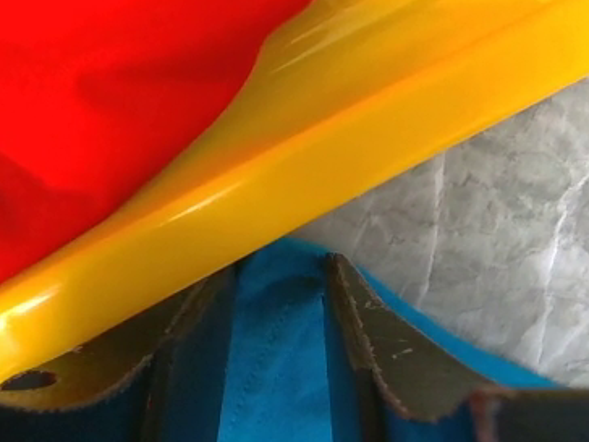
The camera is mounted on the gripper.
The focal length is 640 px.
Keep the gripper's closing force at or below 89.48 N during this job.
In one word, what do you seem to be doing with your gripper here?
Grasping
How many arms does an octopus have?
An octopus has eight arms.
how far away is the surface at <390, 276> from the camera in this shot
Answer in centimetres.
Roughly 16.0 cm from the viewpoint.
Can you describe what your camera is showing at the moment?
Dark gripper fingers are at a piece of blue fabric on a grey marble-patterned surface, next to a glossy yellow object with red material on it.
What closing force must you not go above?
89.48 N
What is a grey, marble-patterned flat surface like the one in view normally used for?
It is normally used as a surface for putting things on or working on.
